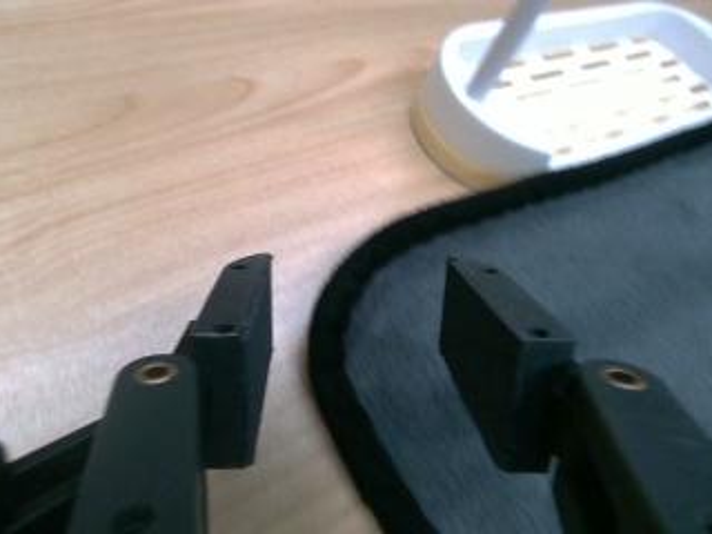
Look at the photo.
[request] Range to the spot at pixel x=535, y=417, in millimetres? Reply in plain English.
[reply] Its depth is about 77 millimetres.
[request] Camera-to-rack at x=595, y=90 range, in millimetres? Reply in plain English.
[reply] Somewhere near 211 millimetres.
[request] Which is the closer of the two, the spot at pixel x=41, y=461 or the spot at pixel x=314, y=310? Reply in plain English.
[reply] It looks like the spot at pixel x=41, y=461 is nearer.
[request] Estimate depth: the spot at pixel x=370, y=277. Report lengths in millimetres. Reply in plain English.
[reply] The depth is 145 millimetres.
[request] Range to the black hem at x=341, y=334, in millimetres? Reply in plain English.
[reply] I'd estimate 132 millimetres.
